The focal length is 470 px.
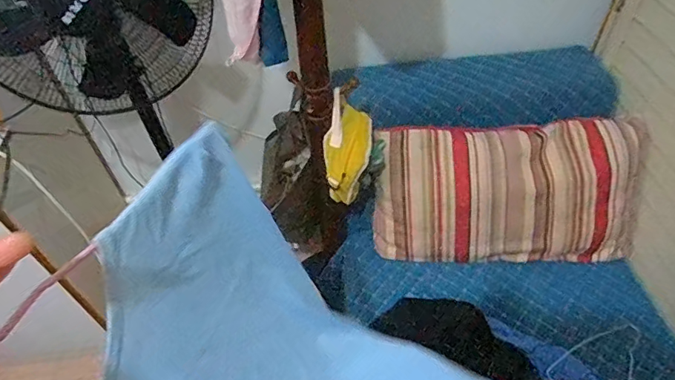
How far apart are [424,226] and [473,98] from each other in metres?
0.36

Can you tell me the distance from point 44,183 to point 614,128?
51.80 inches

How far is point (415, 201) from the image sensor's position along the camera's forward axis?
1.16 metres

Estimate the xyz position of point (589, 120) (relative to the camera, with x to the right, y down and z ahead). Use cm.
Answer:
(61.2, -16.9, 114.0)

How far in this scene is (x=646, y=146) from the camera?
1.14 m

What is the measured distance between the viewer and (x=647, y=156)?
1149 millimetres

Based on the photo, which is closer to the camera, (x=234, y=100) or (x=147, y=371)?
(x=147, y=371)

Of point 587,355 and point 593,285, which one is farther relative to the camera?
point 593,285

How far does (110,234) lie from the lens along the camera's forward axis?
295mm

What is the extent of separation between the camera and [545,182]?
45.43 inches

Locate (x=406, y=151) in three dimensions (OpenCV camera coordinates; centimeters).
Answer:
(16.5, -9.1, 111.4)

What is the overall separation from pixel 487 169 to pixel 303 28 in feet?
1.83

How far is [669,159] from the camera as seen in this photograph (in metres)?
1.12

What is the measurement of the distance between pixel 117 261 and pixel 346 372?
312 millimetres

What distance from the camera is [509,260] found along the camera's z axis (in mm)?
1176

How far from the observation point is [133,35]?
37.10 inches

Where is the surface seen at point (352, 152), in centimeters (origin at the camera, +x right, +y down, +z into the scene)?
(3.2, -8.0, 100.0)

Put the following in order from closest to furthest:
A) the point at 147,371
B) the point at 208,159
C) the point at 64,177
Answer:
the point at 147,371 < the point at 208,159 < the point at 64,177

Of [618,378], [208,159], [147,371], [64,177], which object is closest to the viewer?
[147,371]

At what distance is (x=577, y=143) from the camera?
1.15 meters

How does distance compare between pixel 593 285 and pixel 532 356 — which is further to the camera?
pixel 593 285

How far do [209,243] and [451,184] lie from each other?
0.86 metres

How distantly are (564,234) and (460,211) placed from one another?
0.879 ft
